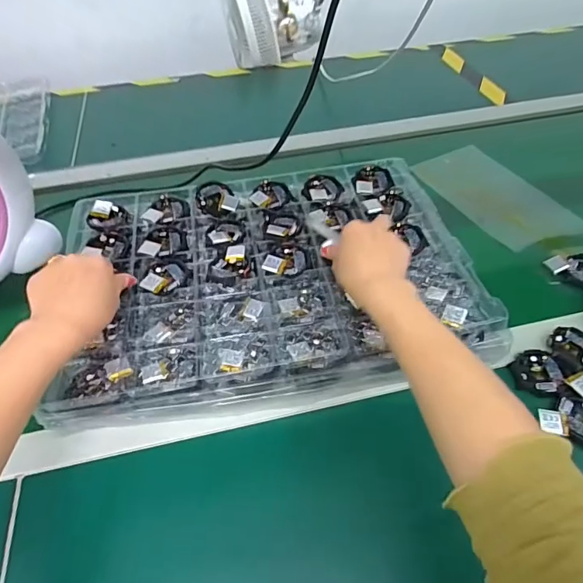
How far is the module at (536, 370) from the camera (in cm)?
42.6
